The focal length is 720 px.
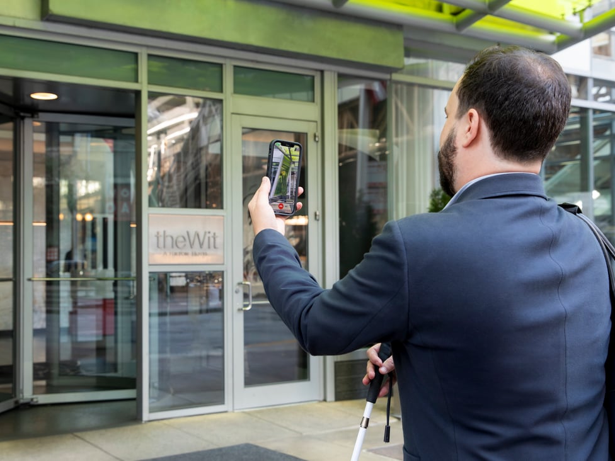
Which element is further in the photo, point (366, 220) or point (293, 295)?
point (366, 220)

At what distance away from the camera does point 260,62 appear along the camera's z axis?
21.7 feet

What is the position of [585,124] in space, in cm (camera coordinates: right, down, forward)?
(342, -131, 899)

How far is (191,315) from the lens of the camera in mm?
6283

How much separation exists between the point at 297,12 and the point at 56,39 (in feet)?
6.77

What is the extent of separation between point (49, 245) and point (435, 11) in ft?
14.3

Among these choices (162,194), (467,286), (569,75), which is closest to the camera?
(467,286)

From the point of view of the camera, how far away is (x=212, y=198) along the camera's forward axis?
6425 mm

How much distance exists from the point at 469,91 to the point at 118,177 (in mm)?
6546

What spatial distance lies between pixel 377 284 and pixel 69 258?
6478mm

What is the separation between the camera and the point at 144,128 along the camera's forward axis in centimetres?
608

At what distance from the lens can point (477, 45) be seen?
778cm

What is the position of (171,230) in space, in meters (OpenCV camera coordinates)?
(-1.17, 0.00, 6.18)

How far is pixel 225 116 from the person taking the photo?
6.44 meters

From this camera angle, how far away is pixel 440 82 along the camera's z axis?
25.0 ft

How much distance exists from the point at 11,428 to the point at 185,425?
144cm

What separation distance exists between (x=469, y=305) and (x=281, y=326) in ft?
18.5

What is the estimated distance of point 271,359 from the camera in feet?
22.0

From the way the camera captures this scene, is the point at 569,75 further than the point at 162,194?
Yes

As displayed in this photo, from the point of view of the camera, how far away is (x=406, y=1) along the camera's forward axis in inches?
266

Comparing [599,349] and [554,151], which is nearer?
[599,349]

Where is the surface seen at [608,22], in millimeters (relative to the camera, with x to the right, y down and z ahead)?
(2766, -1910, 6722)

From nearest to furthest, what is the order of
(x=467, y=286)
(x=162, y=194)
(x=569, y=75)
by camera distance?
(x=467, y=286) < (x=162, y=194) < (x=569, y=75)
